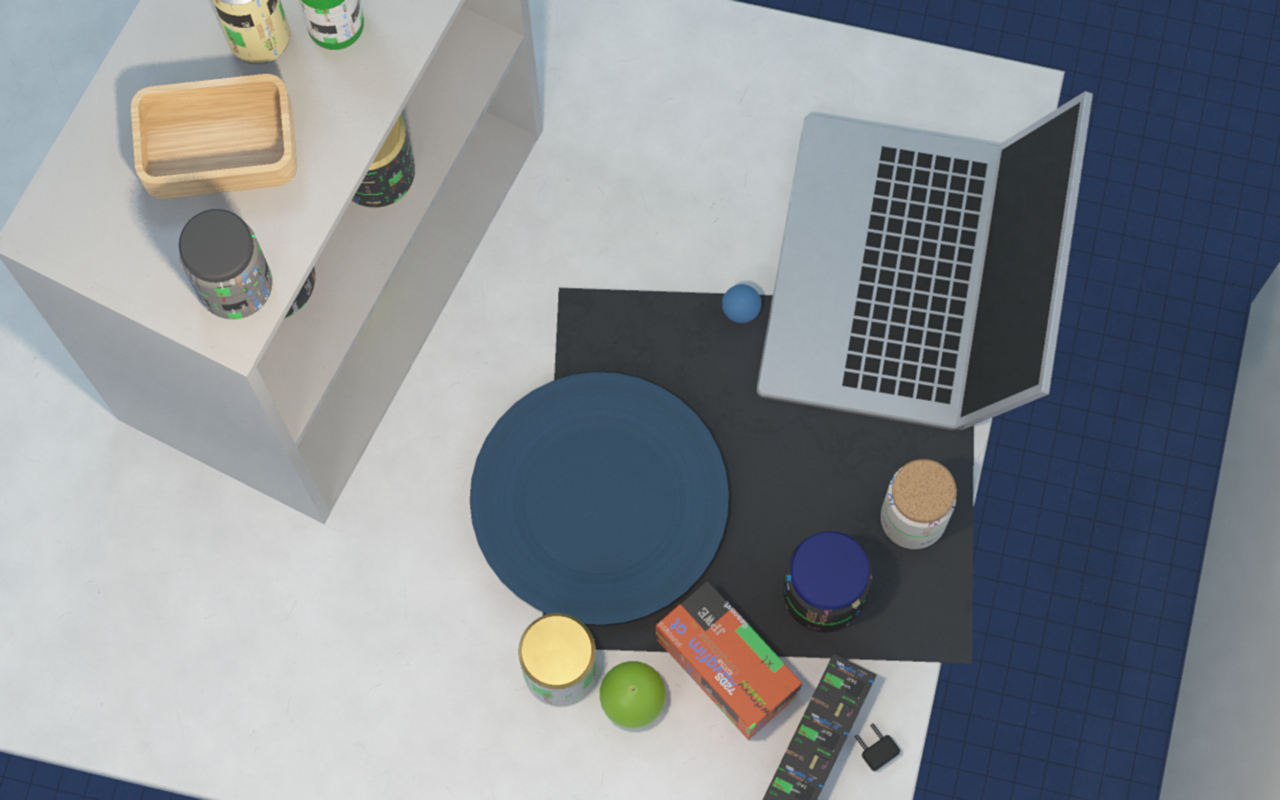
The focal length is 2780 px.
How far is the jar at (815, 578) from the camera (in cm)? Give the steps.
Actual size: about 8.1 cm
Endpoints: (786, 570), (867, 593)
Size in pixels = sqrt((867 - 786)^2 + (593 - 570)^2) = 84 px
Depth = focal length * actual size / size in pixels = 2780 * 8.1 / 84 = 268.1 cm
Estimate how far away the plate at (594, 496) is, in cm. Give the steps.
Actual size: about 25.8 cm
Endpoints: (475, 465), (723, 530)
Size in pixels = sqrt((723 - 475)^2 + (530 - 465)^2) = 256 px
Depth = focal length * actual size / size in pixels = 2780 * 25.8 / 256 = 280.2 cm
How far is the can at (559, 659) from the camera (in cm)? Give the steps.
Actual size: about 7.1 cm
Endpoints: (521, 667), (595, 652)
Size in pixels = sqrt((595 - 521)^2 + (667 - 652)^2) = 76 px
Depth = focal length * actual size / size in pixels = 2780 * 7.1 / 76 = 259.7 cm
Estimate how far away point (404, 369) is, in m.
2.838
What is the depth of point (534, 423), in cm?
282.0
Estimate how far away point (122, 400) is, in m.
2.709
